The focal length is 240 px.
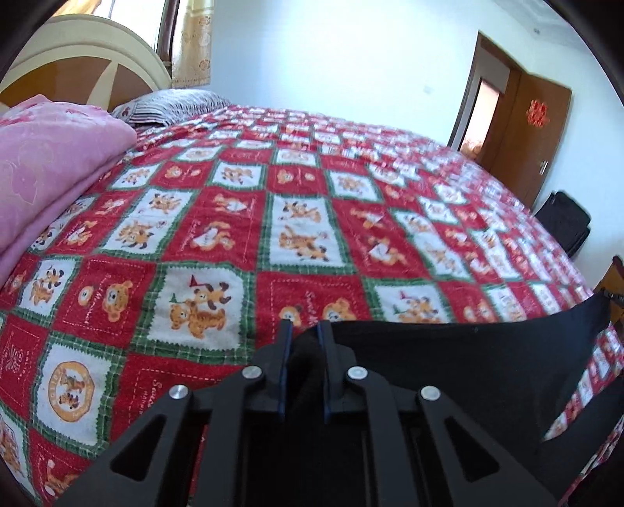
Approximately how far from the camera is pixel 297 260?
0.232m

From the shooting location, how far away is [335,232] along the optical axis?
0.915 ft

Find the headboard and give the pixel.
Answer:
(78,66)

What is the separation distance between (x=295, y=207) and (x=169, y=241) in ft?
0.538

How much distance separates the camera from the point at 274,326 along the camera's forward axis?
0.563ft

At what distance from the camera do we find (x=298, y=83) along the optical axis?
1607mm

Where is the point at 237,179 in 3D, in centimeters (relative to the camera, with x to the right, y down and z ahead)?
(-10.5, -13.5, 34.4)

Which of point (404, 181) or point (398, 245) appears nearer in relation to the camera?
point (398, 245)

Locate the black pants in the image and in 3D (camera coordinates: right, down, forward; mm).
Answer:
[449,363], at (90, 61, 121)

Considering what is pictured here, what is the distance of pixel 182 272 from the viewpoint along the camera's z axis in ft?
0.631

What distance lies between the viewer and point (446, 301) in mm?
222

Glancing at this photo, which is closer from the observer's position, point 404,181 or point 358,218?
point 358,218

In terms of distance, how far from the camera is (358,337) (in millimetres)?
129

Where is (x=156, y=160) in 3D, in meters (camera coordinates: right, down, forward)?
(-0.288, -0.206, 0.367)

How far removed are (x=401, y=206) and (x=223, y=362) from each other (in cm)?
35.6

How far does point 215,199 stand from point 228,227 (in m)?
0.071

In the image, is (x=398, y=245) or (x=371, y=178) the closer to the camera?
(x=398, y=245)

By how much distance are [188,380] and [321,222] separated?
225mm

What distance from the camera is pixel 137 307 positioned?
15.8 centimetres
